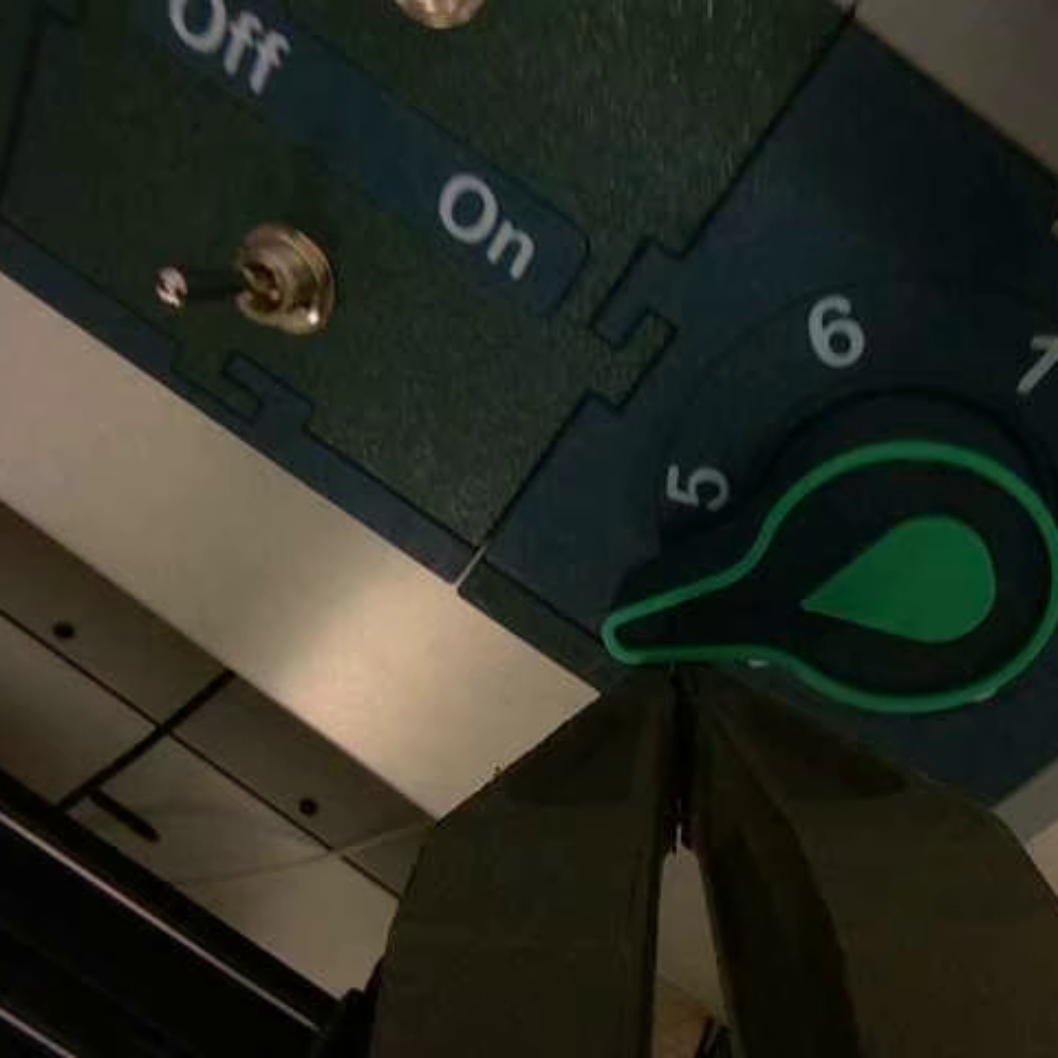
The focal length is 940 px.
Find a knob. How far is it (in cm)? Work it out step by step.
Location: (882, 583)
Endpoints: (831, 699), (839, 426)
Apparent size = sqrt((839 - 831)**2 + (699 - 426)**2) = 273 px
Physical size ~ 3.9 cm
Depth = focal length * physical size / apparent size = 940 * 3.9 / 273 = 13.4 cm
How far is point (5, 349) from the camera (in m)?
0.28
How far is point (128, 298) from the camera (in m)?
0.16
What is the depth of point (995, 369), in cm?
13.2
